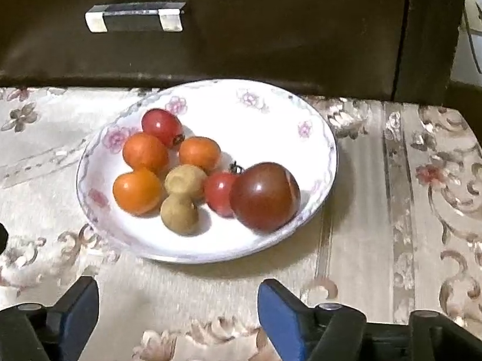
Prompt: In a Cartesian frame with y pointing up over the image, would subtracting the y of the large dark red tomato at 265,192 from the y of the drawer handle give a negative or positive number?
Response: positive

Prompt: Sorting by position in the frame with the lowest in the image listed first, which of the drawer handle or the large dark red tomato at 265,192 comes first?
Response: the large dark red tomato

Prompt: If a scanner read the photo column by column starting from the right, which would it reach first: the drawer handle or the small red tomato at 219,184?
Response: the small red tomato

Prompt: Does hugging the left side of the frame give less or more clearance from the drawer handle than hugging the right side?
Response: less

